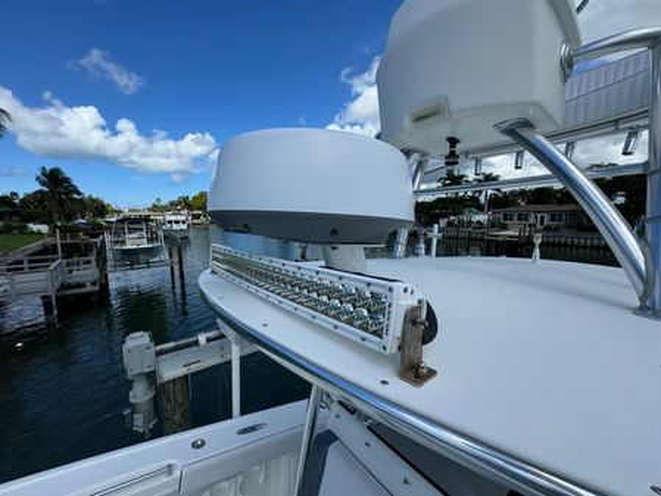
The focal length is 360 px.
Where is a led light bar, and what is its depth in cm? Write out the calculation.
Pixel: (324, 295)
Opposite edges: (212, 259), (404, 321)
Size in the image = √((404 - 212)² + (321 - 259)²) = 202 px
Physical size ≈ 57.3 cm
Distance from the camera = focal length · physical size / size in the image = 360 · 57.3 / 202 = 102.1 cm
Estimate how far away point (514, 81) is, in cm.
123.8
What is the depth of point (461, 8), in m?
1.225
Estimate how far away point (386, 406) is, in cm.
78.5
